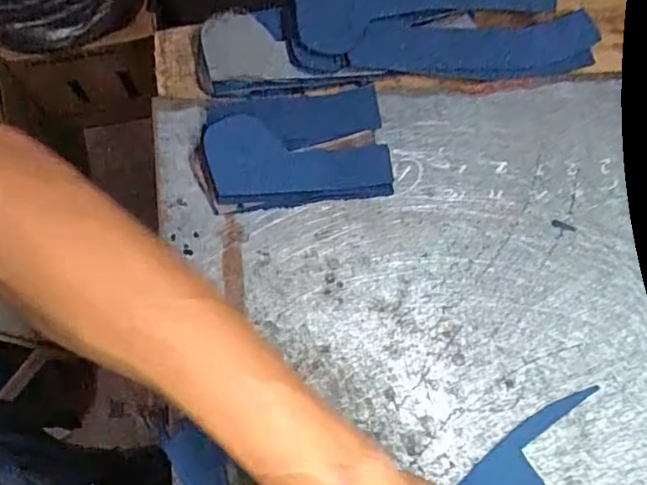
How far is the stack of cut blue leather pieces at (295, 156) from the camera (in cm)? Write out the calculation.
Edges: (198, 168), (386, 147)
Actual span ~ 15.0 cm
Span in the image = sqrt((386 - 198)**2 + (168 - 147)**2) = 189 px
Focal length ~ 580 px
Depth = focal length * actual span / span in the image = 580 * 15.0 / 189 = 46.0 cm
